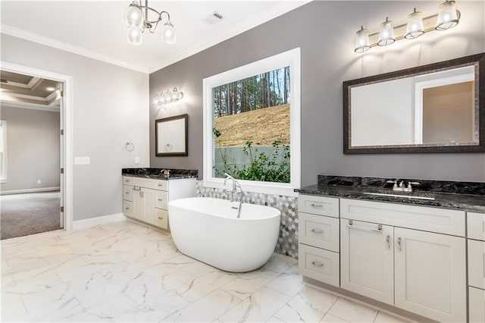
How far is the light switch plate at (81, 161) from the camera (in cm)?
383.8
